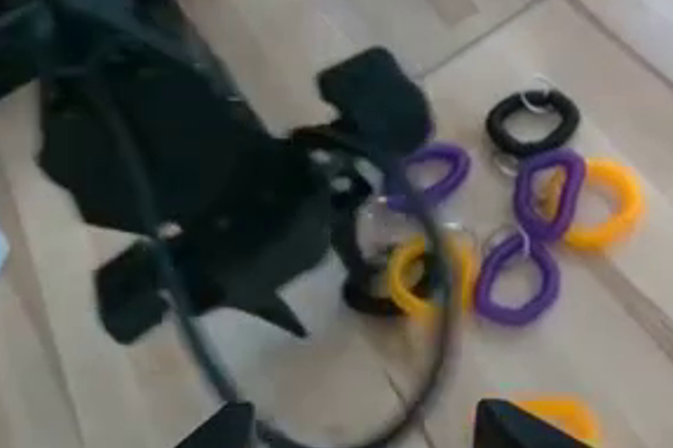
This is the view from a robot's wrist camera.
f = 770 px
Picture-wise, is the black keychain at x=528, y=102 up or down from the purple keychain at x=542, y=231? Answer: up
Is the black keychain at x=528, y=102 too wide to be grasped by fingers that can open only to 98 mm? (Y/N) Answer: N
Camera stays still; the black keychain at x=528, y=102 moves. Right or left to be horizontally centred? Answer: left
